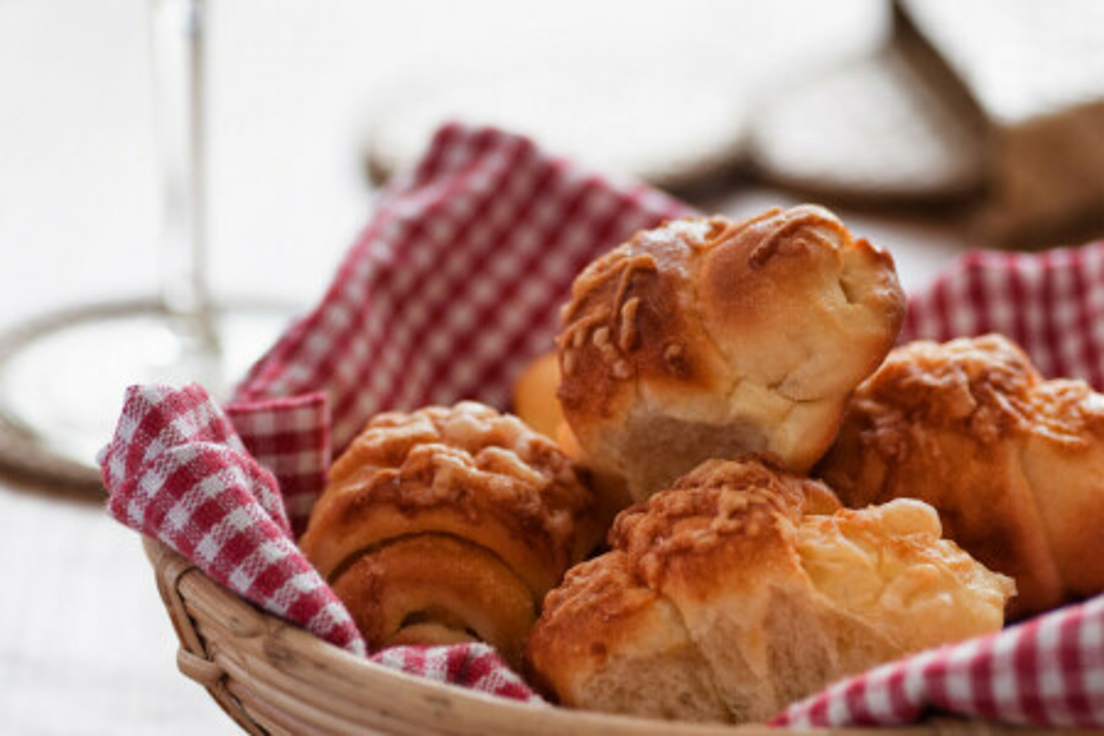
the camera and the golden brown bun at (754, 597) more than 1000 mm apart?

no

Find out if the point at (1100, 261) is farther than 600 mm from the camera

yes

How far into the scene is the point at (597, 356), counting from the camera? Reply in plain English.

Around 558 mm.

